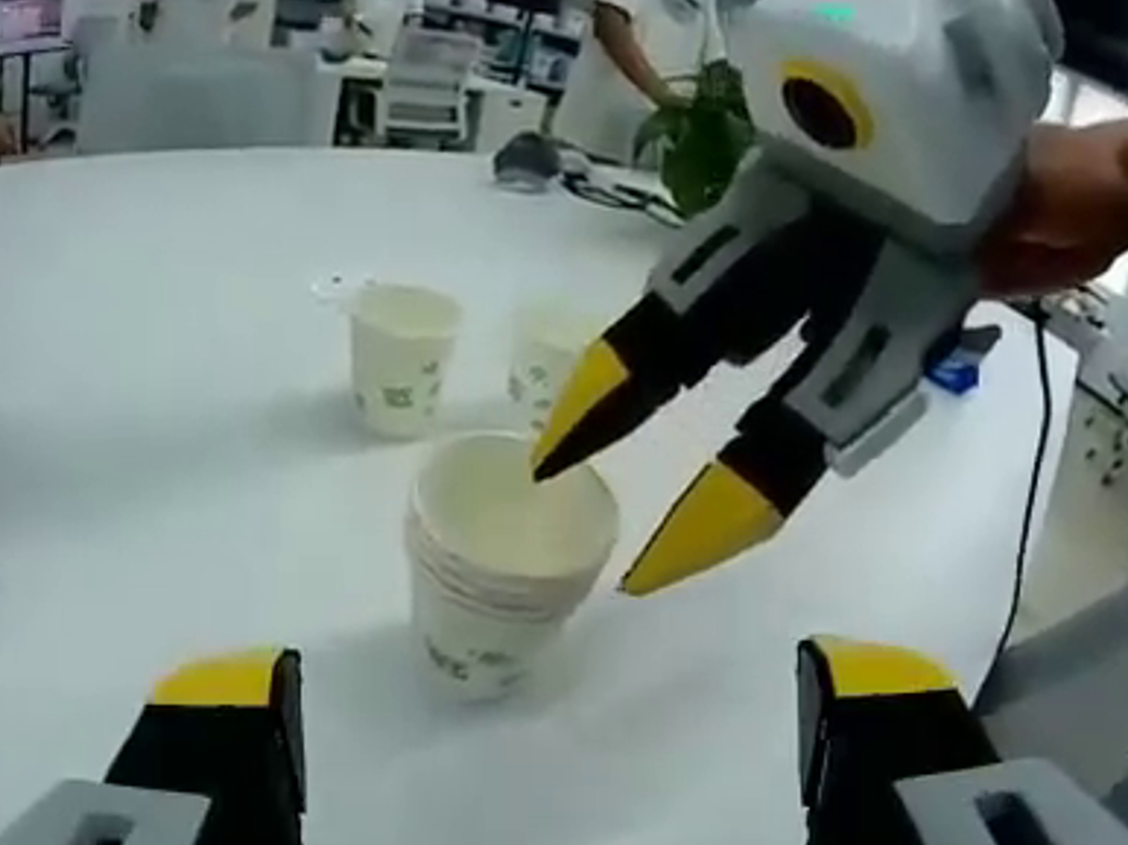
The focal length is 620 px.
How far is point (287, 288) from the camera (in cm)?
55.4
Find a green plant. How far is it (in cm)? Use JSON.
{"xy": [699, 138], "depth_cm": 80.8}
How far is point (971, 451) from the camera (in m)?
0.597
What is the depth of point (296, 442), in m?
0.376
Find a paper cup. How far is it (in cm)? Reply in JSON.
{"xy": [550, 328], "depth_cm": 40.8}
